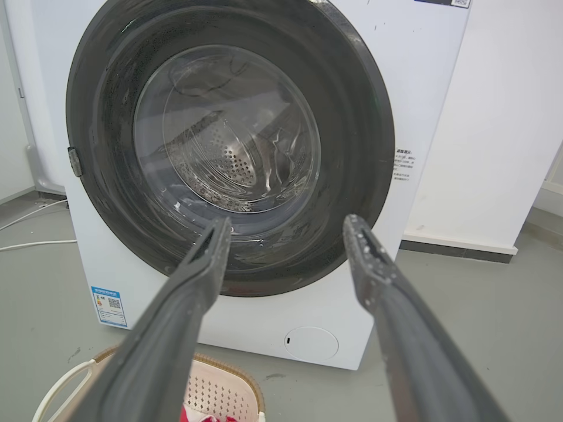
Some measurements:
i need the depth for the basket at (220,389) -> 20 inches.
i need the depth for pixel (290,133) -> 18 inches.
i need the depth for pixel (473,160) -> 38 inches.
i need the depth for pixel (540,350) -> 30 inches.
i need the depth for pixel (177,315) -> 3 inches.
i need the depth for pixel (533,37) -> 31 inches.
